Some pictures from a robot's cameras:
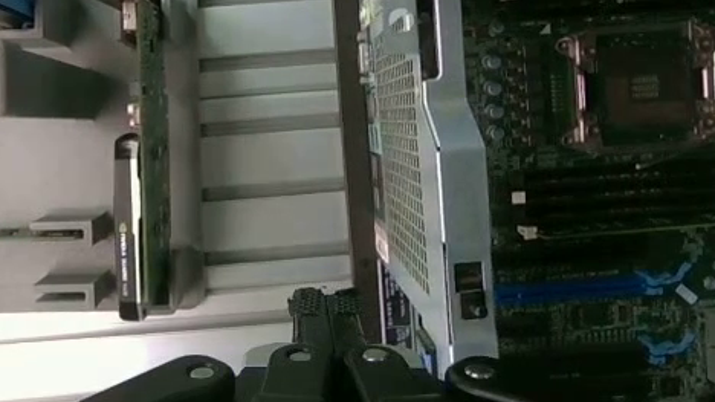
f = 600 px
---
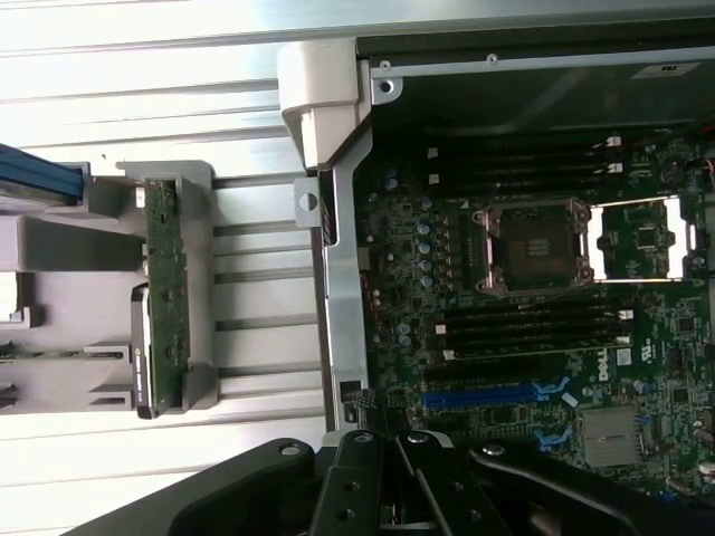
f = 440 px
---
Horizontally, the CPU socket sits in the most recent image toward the right.
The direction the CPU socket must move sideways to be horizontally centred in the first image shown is left.
